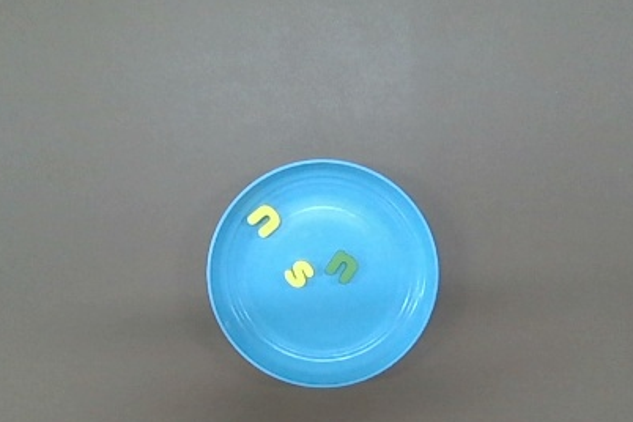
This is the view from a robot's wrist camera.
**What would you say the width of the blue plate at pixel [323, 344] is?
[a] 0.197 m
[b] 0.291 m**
[a] 0.197 m

